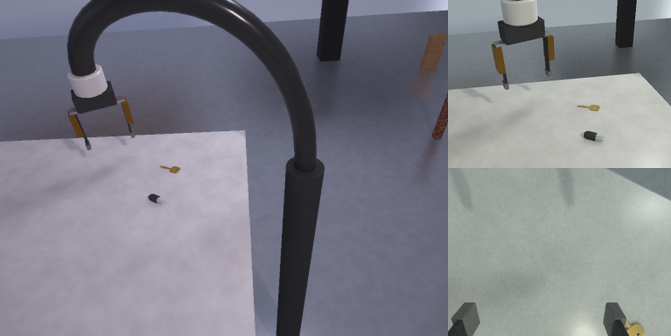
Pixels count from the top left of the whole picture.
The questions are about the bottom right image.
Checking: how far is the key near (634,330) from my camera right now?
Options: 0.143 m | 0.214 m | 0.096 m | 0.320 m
0.214 m
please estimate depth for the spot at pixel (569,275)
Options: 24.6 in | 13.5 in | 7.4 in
7.4 in
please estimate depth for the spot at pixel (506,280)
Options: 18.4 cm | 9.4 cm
18.4 cm
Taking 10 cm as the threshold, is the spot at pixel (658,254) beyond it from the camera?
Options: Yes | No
Yes
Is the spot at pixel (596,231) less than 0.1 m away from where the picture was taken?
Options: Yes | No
No
